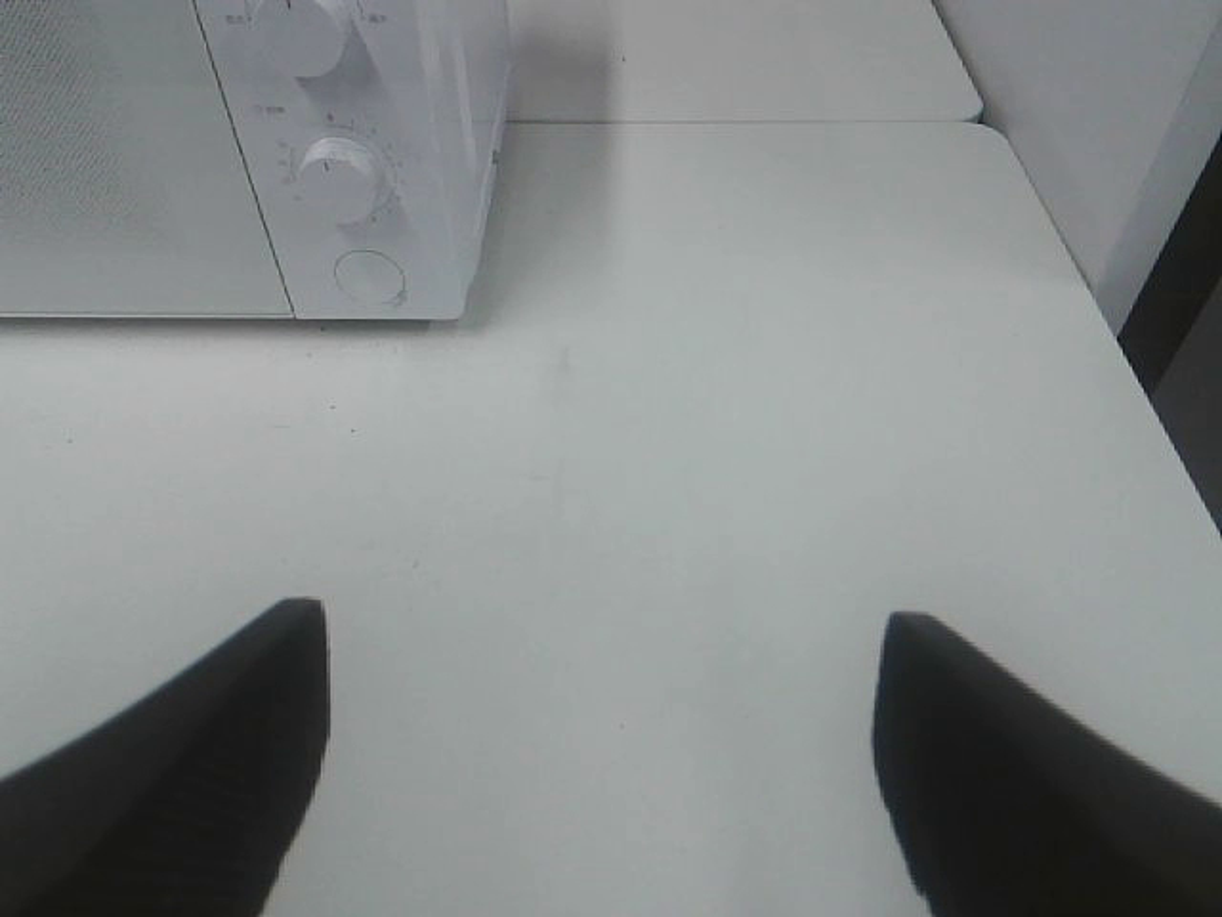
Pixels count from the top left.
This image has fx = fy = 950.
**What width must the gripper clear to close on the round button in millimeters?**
roughly 35 millimetres

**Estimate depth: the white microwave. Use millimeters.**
456 millimetres from the camera.

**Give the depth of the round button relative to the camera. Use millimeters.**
I'd say 496 millimetres.

